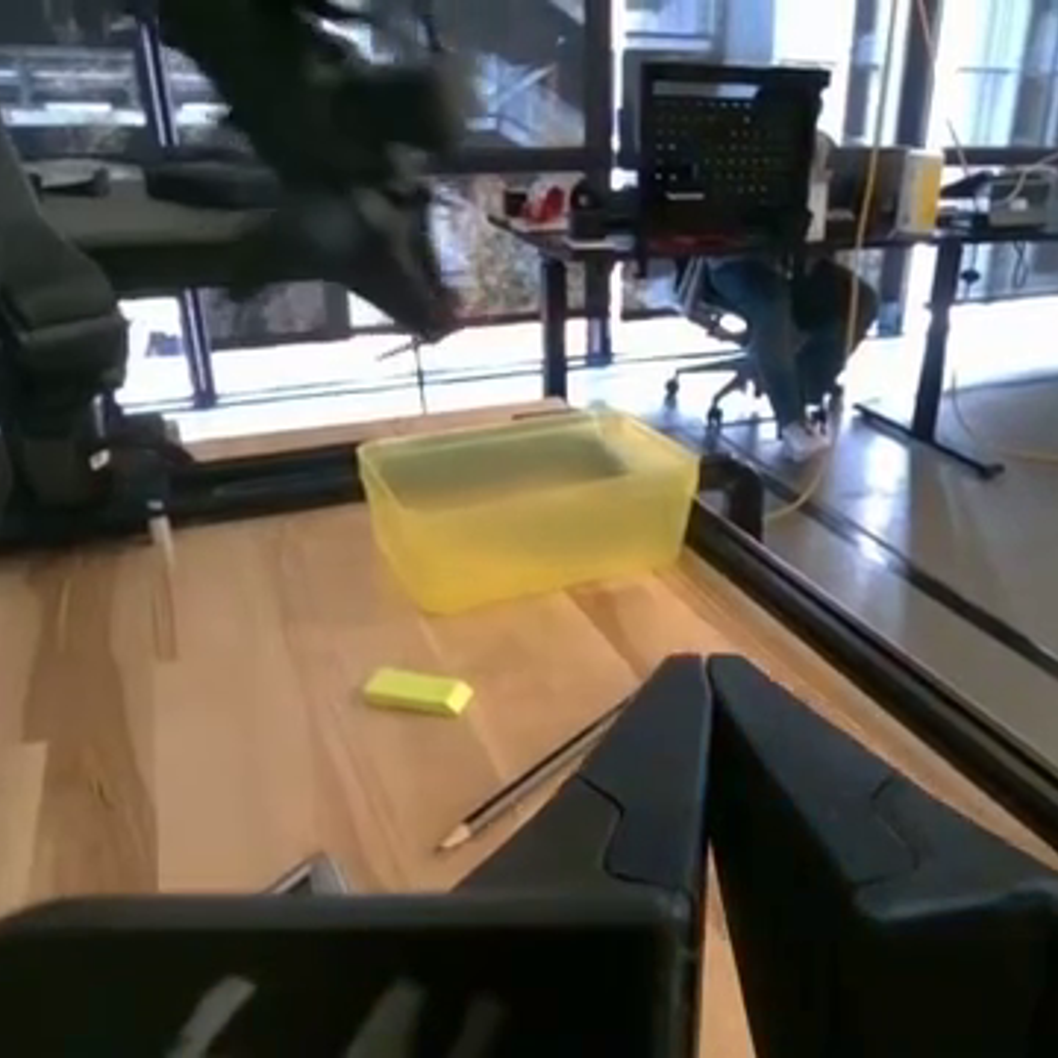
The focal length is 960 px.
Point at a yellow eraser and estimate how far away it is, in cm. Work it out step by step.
Pixel: (412, 692)
Opposite edges: (366, 684), (468, 699)
Size in pixels = √((468 − 366)² + (699 − 684)²) = 103 px
True size ≈ 5.1 cm
Distance = focal length × true size ÷ size in pixels = 960 × 5.1 ÷ 103 = 47.5 cm
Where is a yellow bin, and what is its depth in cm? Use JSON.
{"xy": [536, 504], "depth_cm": 52.9}
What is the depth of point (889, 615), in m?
2.27
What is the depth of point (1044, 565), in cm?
252.7
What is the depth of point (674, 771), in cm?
7.5
